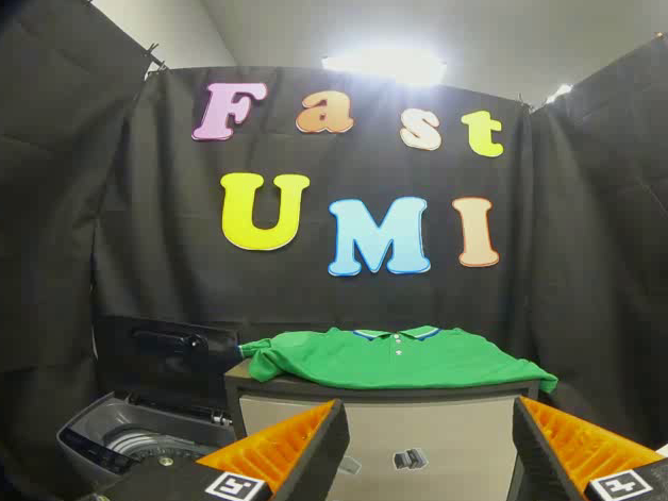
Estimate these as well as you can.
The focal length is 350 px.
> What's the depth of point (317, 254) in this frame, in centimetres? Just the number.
121.5
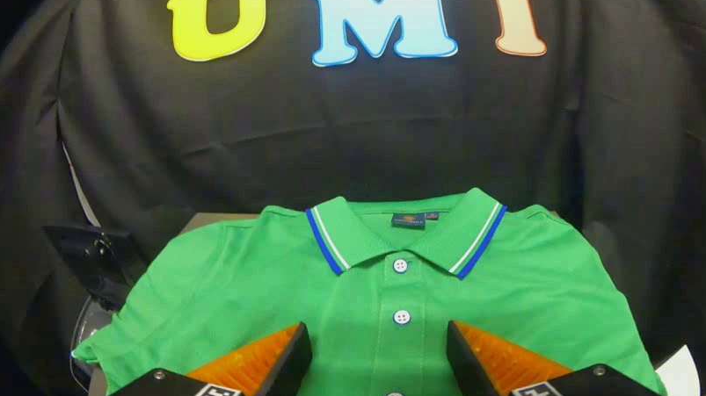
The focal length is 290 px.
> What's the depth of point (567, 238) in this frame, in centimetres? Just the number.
17.5
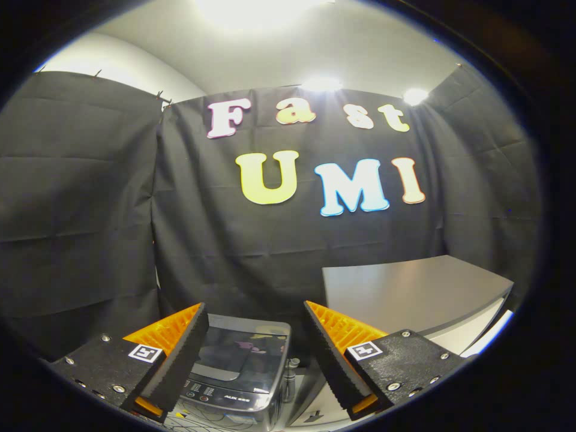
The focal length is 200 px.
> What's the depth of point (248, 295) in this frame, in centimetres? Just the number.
90.0
